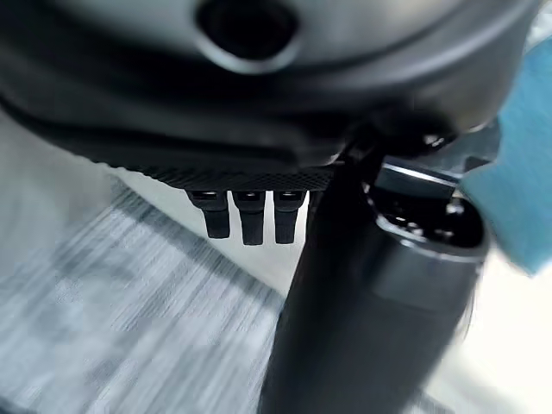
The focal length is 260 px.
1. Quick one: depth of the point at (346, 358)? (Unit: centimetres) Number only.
7.1
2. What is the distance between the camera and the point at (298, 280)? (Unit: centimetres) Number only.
8.3
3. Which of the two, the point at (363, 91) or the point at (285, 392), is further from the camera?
point at (285, 392)
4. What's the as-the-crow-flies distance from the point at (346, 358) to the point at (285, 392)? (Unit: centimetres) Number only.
3.2
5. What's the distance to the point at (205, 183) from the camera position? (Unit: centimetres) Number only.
8.6
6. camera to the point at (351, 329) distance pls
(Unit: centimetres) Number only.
6.6
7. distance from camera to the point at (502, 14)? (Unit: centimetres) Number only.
4.4
